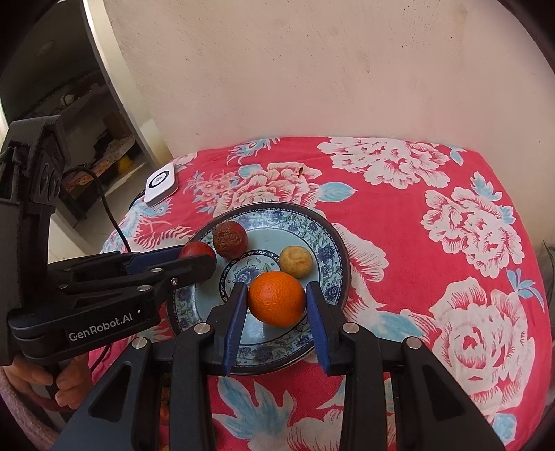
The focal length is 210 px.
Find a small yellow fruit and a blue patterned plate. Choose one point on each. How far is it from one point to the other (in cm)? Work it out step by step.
Small yellow fruit: at (295, 260), depth: about 14.1 cm
Blue patterned plate: at (274, 226), depth: about 19.1 cm
Gap in the image plane: about 2.9 cm
Depth gap = 19.1 - 14.1 = 5.0 cm
Straight-line distance = sqrt(gap in the image plane^2 + depth gap^2) = sqrt(2.9^2 + 5.0^2) = 5.8 cm
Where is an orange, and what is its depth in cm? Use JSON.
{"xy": [276, 295], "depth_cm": 10.9}
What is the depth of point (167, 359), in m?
0.062
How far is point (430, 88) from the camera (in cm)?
17.2
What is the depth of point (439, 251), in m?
0.138
